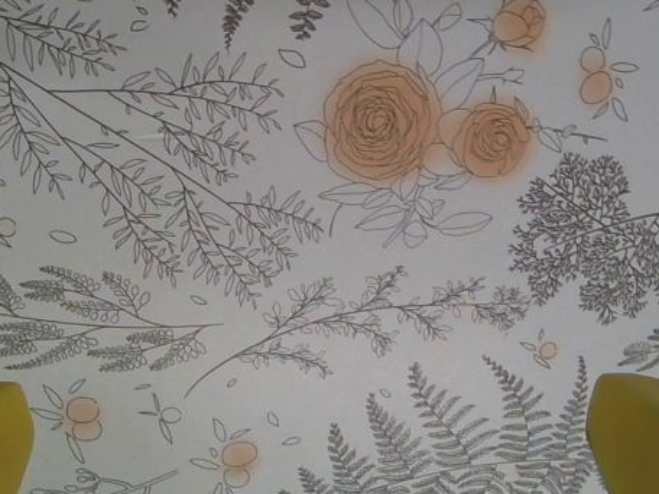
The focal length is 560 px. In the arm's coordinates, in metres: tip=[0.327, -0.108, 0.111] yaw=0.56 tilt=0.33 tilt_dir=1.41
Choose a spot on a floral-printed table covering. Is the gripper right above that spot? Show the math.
Floral-printed table covering: pixel (265, 139)
Where the gripper would land: (242, 244)
Error right in the picture ~ 0.008 m
Error up in the picture ~ 0.035 m
Picture right, in the arm's axes = (cos(yaw), sin(yaw)) = (cos(0.56), sin(0.56)) = (0.847, 0.531)
Picture up, in the arm's axes = (-sin(yaw), cos(yaw)) = (-0.531, 0.847)
Move = error right * picture right + error up * picture up = 0.008 * (0.847, 0.531) + 0.035 * (-0.531, 0.847) = (-0.012, 0.034) m
Goal = tip + move = (0.327, -0.108) + (-0.012, 0.034) = (0.315, -0.074) m
Distance to move = sqrt((-0.012)**2 + 0.034**2) = 0.036 m
Lined up (within 0.02 m)? 0.036 >= 0.02, so no
